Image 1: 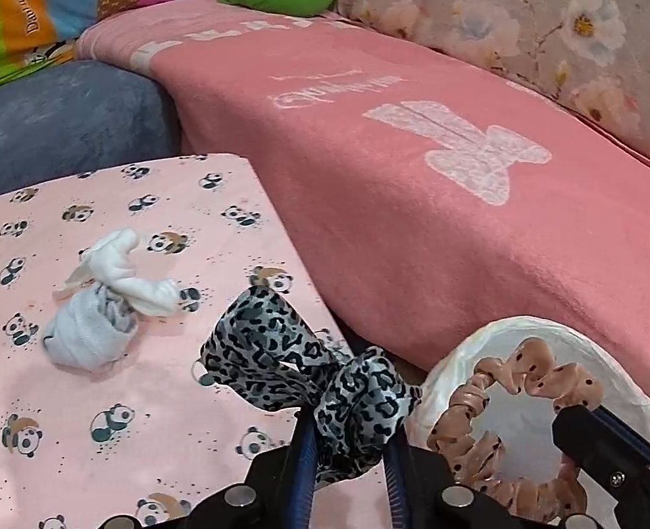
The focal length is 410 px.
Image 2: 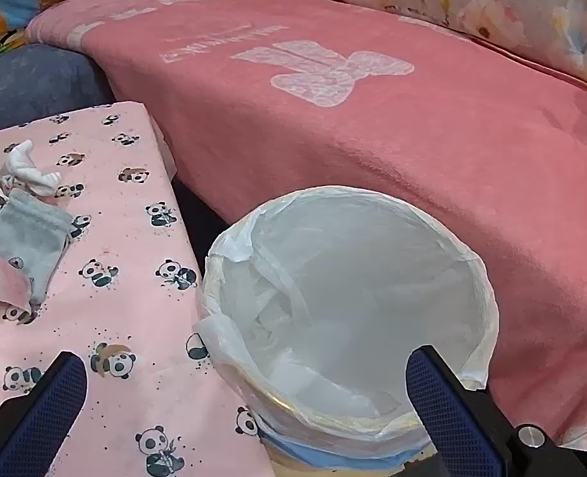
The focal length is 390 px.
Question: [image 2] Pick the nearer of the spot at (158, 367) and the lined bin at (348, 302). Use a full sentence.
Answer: Looking at the spot at (158, 367) and the lined bin at (348, 302), the camera sits closer to the spot at (158, 367).

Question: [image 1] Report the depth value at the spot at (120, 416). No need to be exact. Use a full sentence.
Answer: The spot at (120, 416) lies at roughly 22 cm from the camera.

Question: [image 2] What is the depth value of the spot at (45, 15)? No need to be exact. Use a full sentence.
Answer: The spot at (45, 15) sits 84 cm from the camera.

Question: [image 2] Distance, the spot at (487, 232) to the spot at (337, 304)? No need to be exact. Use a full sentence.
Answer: A string stretched from the spot at (487, 232) to the spot at (337, 304) would measure 21 cm.

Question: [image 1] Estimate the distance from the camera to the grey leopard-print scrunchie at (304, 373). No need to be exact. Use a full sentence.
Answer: The distance from the camera to the grey leopard-print scrunchie at (304, 373) comes out to 10 cm.

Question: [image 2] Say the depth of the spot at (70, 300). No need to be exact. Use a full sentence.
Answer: Judging by eye, the spot at (70, 300) is 28 cm from the camera.

